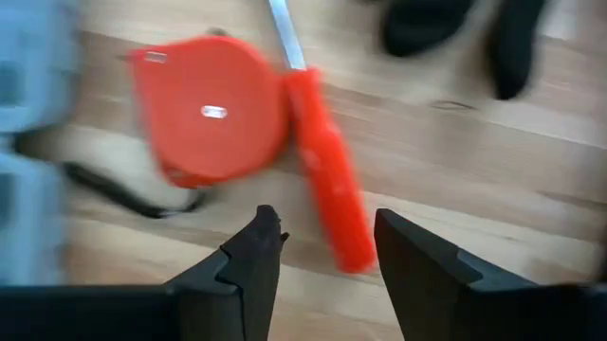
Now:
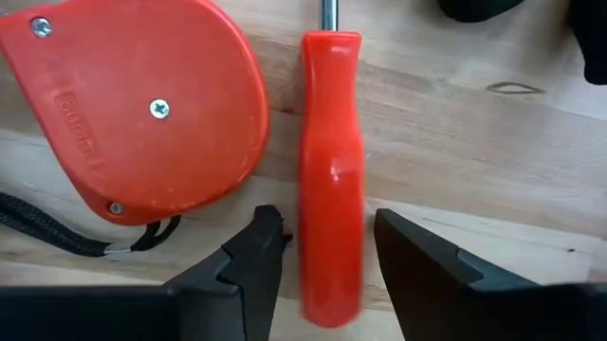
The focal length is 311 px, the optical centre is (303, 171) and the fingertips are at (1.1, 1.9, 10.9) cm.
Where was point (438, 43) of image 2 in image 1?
[388, 72]
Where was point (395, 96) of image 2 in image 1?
[362, 111]
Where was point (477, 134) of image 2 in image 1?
[425, 139]
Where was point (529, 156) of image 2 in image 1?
[469, 159]
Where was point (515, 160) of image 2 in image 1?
[457, 160]
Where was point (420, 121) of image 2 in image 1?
[383, 130]
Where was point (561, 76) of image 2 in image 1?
[486, 97]
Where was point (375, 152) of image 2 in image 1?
[354, 153]
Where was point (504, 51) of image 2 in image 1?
[439, 79]
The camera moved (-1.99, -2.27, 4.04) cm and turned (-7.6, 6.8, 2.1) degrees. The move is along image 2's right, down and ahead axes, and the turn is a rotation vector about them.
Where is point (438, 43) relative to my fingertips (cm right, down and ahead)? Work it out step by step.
In image 1: (388, 72)
Lens distortion: small
Without the rotation = (388, 72) rotated by (7.6, -6.8, -2.1) degrees = (348, 25)
Shift in x = 348 − 438 = -90 px
Pixels from centre = 348 − 303 = 45 px
Depth = (focal length × move right − pixels from centre × move ahead) ÷ shift = (311 × (-1.99) − 45 × 4.04) ÷ (-90) = (-618.89 − 181.8) ÷ (-90) = -800.69 ÷ (-90) = 8.9 cm
Right of the camera = (x − centre x) × depth ÷ focal length = (438 − 303) × 8.9 ÷ 311 = 3.9 cm
Down from the camera = (y − centre y) × depth ÷ focal length = (43 − 171) × 8.9 ÷ 311 = -3.7 cm
From the fingertips = (right, down, depth) − fingertips = (3.9, -3.7, 8.9) − (1.1, 1.9, 10.9) = (2.8, -5.6, -2.0) cm
Between the fingers? no
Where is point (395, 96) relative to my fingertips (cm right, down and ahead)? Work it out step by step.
In image 1: (362, 111)
Lens distortion: small
Without the rotation = (362, 111) rotated by (7.6, -6.8, -2.1) degrees = (323, 67)
Shift in x = 323 − 395 = -72 px
Pixels from centre = 323 − 303 = 20 px
Depth = (focal length × move right − pixels from centre × move ahead) ÷ shift = (311 × (-1.99) − 20 × 4.04) ÷ (-72) = (-618.89 − 80.8) ÷ (-72) = -699.69 ÷ (-72) = 9.7 cm
Right of the camera = (x − centre x) × depth ÷ focal length = (395 − 303) × 9.7 ÷ 311 = 2.9 cm
Down from the camera = (y − centre y) × depth ÷ focal length = (96 − 171) × 9.7 ÷ 311 = -2.3 cm
From the fingertips = (right, down, depth) − fingertips = (2.9, -2.3, 9.7) − (1.1, 1.9, 10.9) = (1.8, -4.2, -1.2) cm
Between the fingers? no
